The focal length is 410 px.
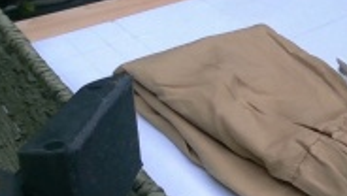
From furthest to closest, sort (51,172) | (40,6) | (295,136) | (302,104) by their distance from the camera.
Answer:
(40,6) → (302,104) → (295,136) → (51,172)

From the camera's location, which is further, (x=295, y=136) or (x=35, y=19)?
(x=35, y=19)

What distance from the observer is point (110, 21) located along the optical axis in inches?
19.90

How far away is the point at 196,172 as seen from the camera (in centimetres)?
29.0

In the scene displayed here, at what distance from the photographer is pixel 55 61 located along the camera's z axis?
423 millimetres

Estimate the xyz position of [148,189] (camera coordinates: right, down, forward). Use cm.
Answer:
(-0.8, 2.9, 13.1)

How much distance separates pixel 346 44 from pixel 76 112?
41.2cm

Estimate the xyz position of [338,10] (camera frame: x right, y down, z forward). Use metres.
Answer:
(0.212, -0.113, 0.508)

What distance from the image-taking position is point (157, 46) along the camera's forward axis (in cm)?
44.0

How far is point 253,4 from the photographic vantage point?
52.3 cm

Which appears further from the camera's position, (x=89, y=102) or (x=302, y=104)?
(x=302, y=104)

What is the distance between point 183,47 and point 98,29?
0.13m

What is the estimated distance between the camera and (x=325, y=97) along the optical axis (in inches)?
12.82

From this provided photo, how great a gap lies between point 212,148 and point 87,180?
8.37 inches

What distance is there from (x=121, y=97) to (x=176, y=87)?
21.9 cm

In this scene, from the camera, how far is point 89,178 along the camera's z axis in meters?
0.08

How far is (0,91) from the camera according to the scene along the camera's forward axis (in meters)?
0.34

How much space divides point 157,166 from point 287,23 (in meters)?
0.27

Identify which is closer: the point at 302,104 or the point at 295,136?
the point at 295,136

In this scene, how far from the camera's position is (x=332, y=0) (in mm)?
534

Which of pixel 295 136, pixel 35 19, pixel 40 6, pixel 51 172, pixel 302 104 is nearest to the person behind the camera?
pixel 51 172

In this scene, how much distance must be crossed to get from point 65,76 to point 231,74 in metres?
0.16

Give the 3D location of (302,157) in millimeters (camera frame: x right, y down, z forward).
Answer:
(82, 38, 250)
